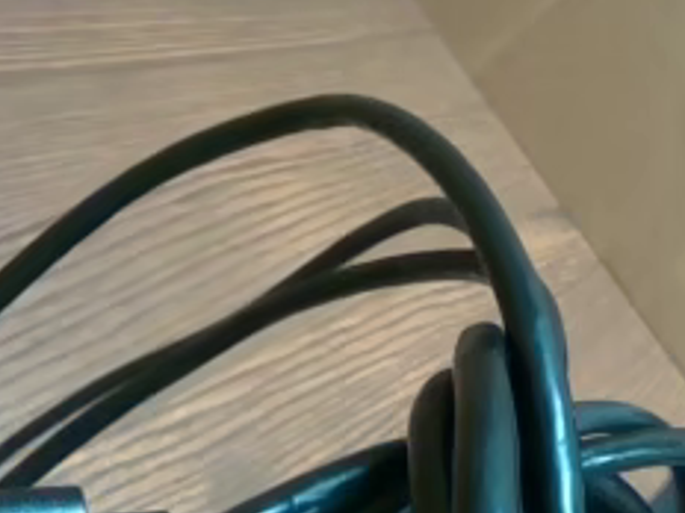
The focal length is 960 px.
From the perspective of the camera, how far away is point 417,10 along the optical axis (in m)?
0.958

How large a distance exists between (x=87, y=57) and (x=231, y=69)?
0.114 m

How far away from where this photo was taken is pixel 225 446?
0.530 meters

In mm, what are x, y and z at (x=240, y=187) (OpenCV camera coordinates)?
(-62, -43, 659)

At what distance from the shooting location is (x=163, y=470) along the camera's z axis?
0.500 m

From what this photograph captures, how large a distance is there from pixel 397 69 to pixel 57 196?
390 millimetres

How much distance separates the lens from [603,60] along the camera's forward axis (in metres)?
0.869

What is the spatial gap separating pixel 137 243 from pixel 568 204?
482 millimetres

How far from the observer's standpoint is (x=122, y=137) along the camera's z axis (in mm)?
620

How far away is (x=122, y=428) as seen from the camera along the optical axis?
1.643 ft

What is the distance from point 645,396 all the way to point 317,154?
1.192 feet

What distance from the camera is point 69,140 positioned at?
59.3 cm

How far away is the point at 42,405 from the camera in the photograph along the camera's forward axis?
48.4 centimetres

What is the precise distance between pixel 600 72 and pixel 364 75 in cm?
21.8

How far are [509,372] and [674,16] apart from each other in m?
0.810

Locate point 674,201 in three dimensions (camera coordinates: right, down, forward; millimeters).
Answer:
(306, -53, 859)

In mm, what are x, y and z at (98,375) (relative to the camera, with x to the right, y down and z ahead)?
(-119, 62, 512)

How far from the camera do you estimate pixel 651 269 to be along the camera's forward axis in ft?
2.915
